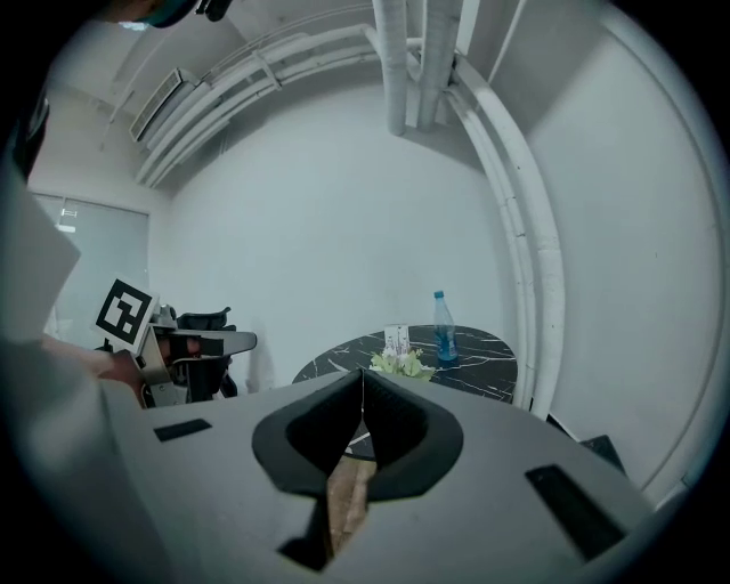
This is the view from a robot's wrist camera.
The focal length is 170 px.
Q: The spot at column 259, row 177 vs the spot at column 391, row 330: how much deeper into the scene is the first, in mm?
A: 530 millimetres
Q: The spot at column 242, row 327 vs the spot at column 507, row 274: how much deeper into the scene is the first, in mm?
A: 371 millimetres
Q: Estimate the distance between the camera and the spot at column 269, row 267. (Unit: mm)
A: 1138 millimetres
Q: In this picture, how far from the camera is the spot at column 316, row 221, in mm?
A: 1055 millimetres
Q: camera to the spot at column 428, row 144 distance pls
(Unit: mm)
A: 886 millimetres
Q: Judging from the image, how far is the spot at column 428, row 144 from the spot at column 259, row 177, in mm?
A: 1292 millimetres
